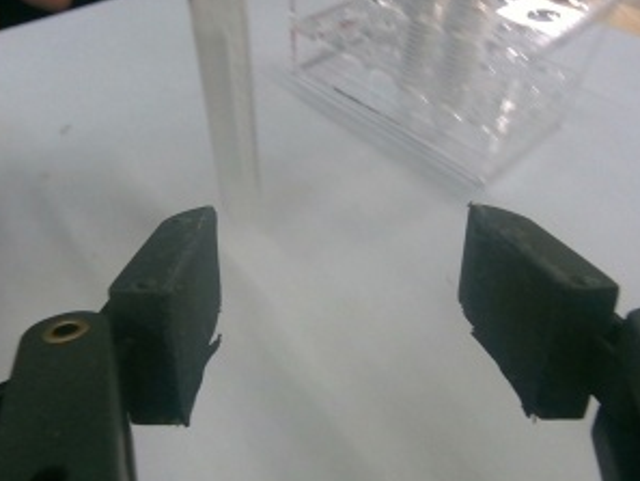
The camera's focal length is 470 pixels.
how far the point at (x=199, y=324) from the point at (x=300, y=415)
(A) 10 cm
(B) 46 cm
(C) 101 cm
(D) 21 cm
A
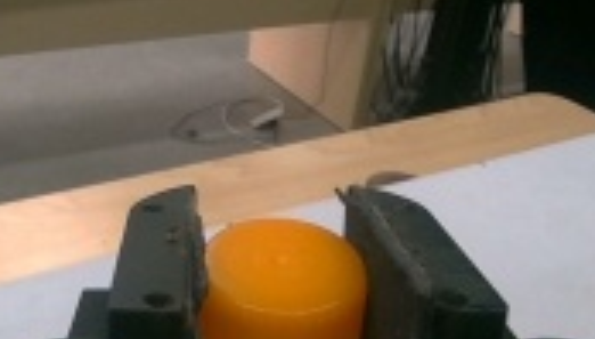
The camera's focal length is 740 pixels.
how far the point at (x=282, y=53) from the point at (x=121, y=190)
(A) 908 cm
(B) 191 cm
(C) 416 cm
B
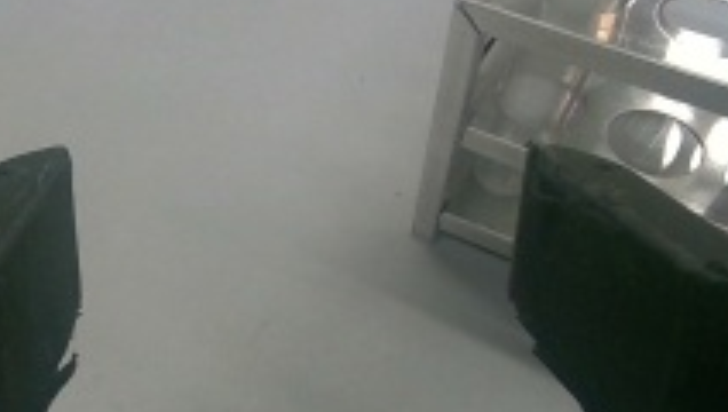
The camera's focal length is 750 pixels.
how far the point at (x=111, y=279) from the point at (x=509, y=139)
(A) 10 cm
(B) 7 cm
A
